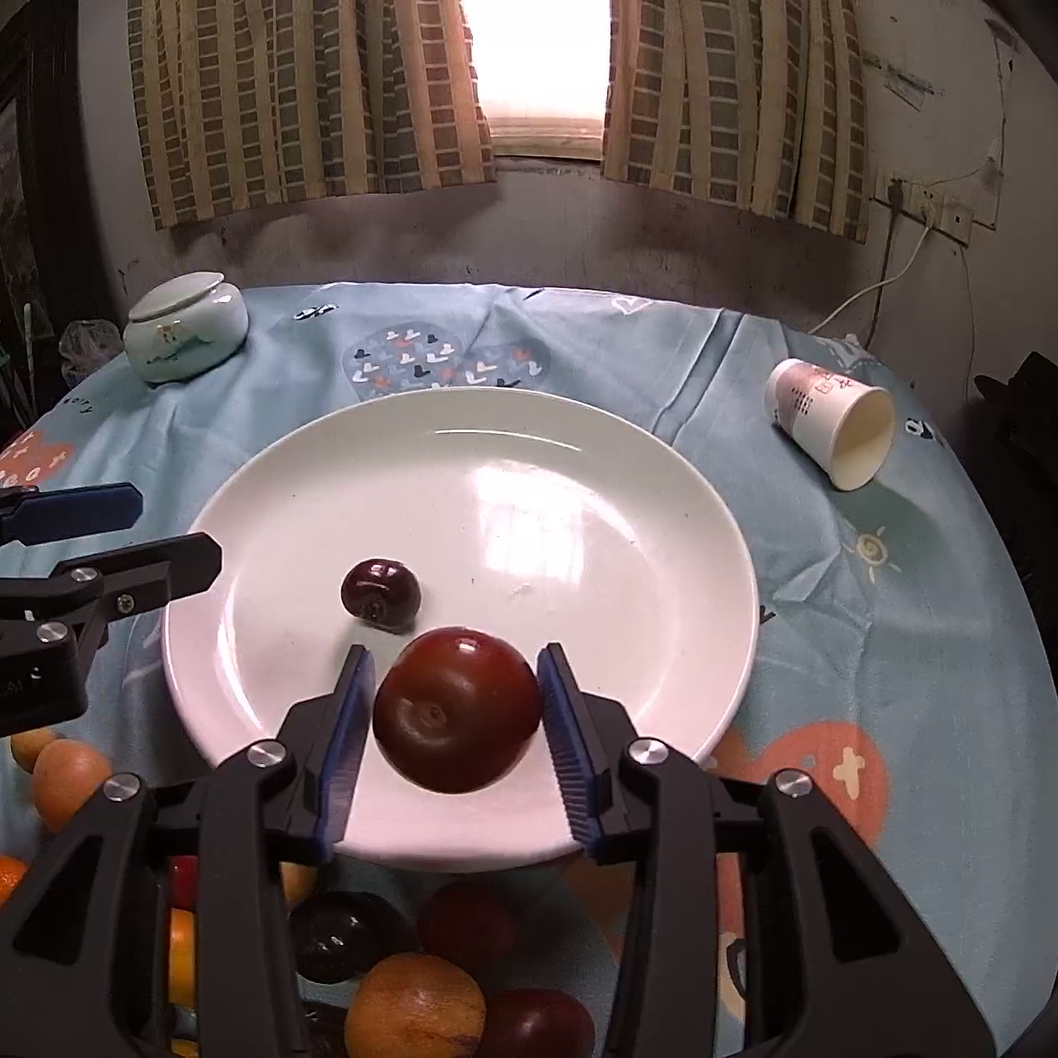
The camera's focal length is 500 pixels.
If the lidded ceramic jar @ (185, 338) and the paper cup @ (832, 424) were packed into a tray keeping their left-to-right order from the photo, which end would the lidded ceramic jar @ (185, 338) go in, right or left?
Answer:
left
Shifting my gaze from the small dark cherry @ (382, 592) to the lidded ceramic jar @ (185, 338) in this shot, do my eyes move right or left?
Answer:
left
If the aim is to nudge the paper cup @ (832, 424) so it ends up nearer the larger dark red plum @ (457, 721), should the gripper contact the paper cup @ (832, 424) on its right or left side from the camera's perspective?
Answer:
right
